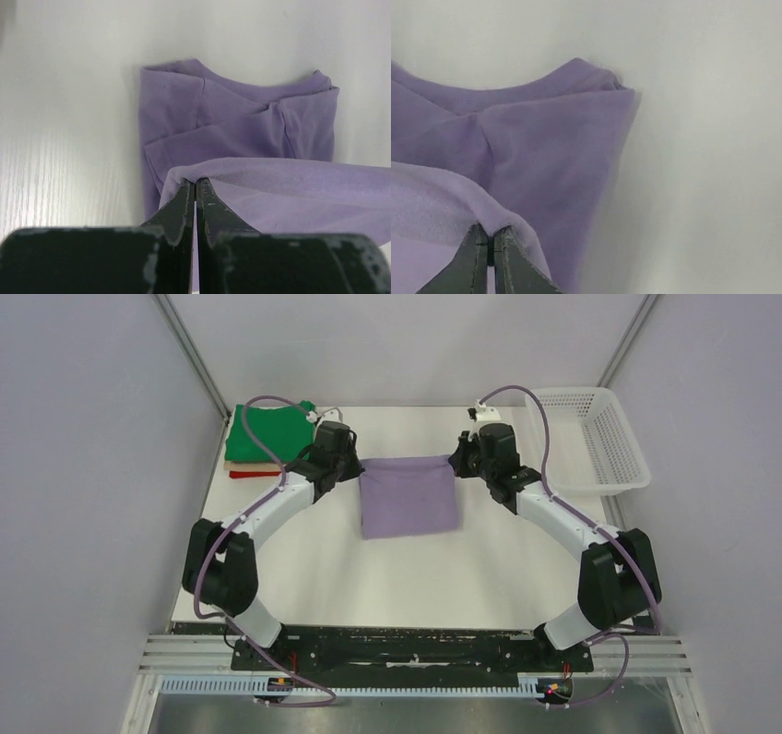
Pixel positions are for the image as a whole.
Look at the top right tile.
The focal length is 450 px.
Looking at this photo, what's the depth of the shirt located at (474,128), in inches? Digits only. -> 12.9
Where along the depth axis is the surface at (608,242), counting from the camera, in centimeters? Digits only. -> 30.6
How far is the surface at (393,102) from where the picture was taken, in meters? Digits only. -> 0.341
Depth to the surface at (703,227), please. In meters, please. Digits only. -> 0.304
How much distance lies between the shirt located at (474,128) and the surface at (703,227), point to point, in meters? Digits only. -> 0.171
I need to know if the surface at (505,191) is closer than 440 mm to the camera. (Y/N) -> Y
